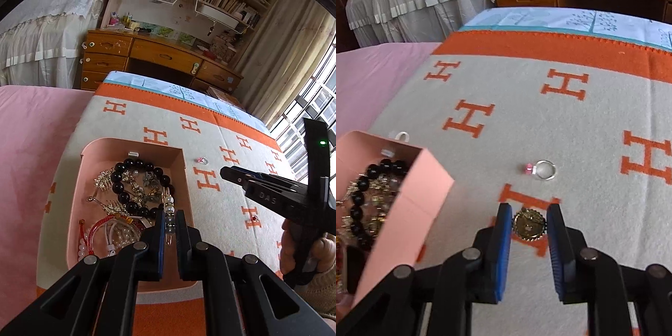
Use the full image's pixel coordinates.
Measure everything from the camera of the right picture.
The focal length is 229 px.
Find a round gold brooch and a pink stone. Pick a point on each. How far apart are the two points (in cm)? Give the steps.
Round gold brooch: at (528, 226), depth: about 12.2 cm
Pink stone: at (545, 170), depth: about 17.7 cm
Difference across the image: about 3.0 cm
Depth difference = 17.7 - 12.2 = 5.5 cm
Distance = sqrt(difference across the image^2 + depth difference^2) = sqrt(3.0^2 + 5.5^2) = 6.3 cm
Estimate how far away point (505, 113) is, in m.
0.219
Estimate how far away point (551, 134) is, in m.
0.197
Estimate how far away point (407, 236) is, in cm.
13.7
